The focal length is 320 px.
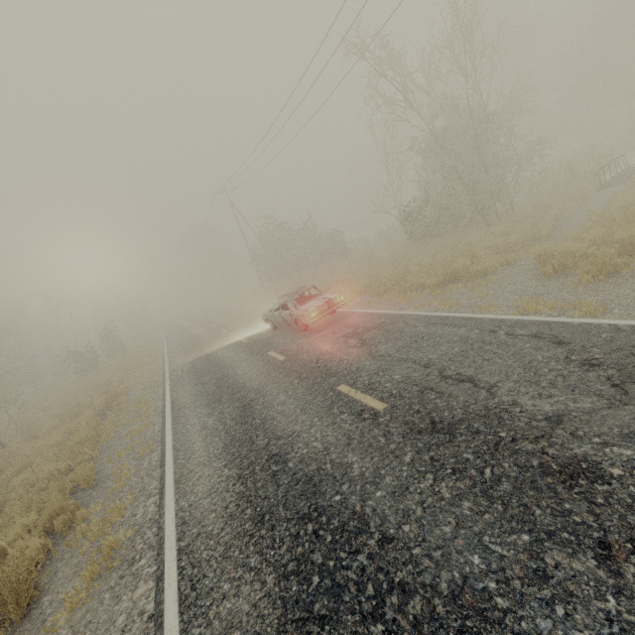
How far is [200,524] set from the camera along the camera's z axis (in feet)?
15.0

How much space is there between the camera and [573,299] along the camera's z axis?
263 inches

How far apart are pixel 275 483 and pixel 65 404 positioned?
18.9m

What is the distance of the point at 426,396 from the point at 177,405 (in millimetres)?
8097

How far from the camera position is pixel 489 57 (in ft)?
49.3

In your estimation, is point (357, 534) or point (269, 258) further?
point (269, 258)

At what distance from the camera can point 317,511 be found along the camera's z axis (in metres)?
3.86

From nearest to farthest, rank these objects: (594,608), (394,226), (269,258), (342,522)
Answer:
(594,608), (342,522), (394,226), (269,258)

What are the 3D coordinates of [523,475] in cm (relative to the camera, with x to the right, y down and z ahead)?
(207, 159, 319)

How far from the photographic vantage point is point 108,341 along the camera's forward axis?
30.2m

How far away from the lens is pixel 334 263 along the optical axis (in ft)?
102

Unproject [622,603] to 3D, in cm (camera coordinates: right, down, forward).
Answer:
(202, 189, 210)

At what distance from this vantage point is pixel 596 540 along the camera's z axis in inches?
97.2

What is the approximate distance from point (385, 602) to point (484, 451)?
1866 millimetres

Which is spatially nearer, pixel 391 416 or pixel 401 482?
pixel 401 482

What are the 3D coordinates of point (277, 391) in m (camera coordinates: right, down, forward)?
(-0.97, 1.78, 7.66)

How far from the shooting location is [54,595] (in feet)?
15.4

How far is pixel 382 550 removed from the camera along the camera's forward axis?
3.09 m

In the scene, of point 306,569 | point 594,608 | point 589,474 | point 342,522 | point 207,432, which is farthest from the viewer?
point 207,432

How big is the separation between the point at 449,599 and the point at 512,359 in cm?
371

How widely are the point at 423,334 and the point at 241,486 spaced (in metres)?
4.97

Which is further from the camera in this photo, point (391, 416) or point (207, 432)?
point (207, 432)

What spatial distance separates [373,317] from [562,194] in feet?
44.7
